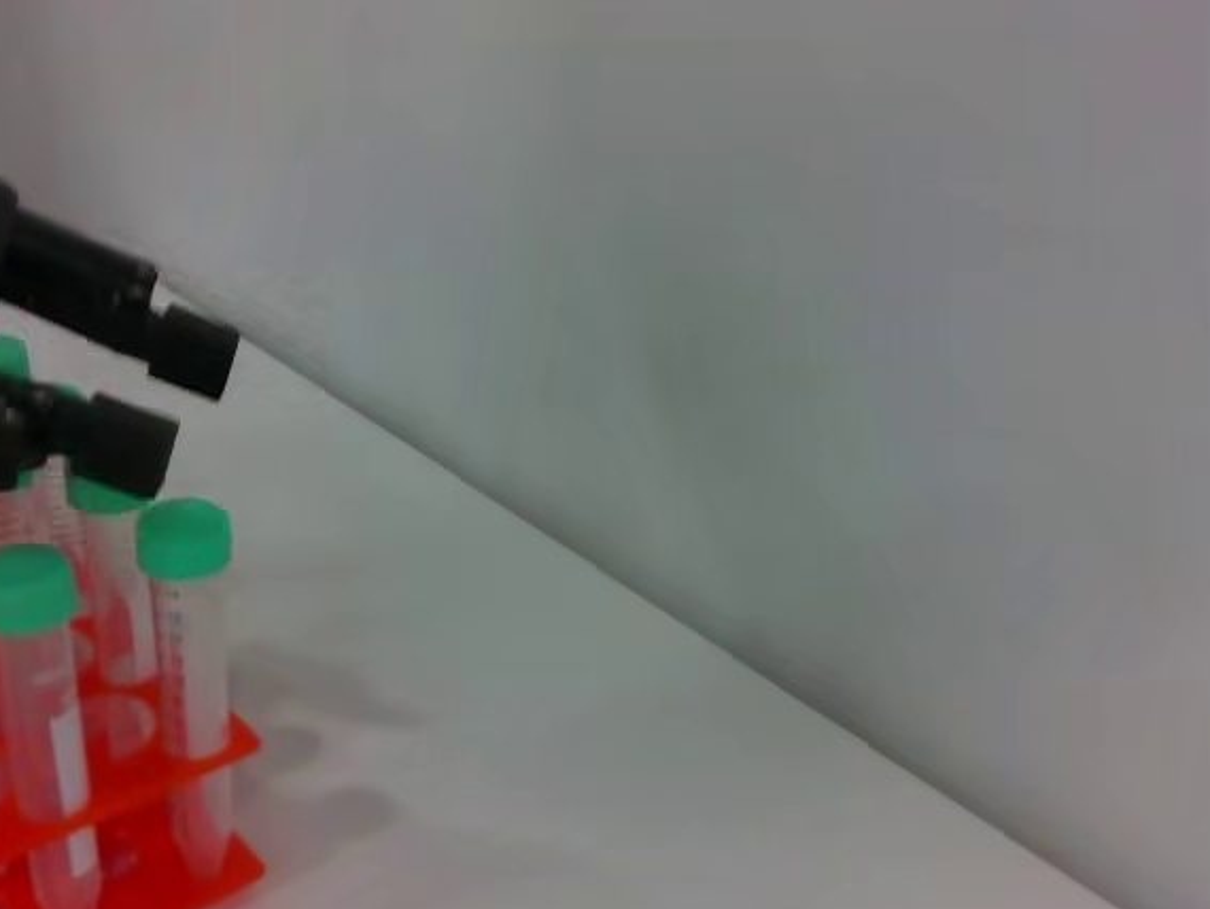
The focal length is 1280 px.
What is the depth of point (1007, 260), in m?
0.385
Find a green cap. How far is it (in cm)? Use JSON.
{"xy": [24, 593], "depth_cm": 28.5}
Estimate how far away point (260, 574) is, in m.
0.520
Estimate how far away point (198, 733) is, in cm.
33.9
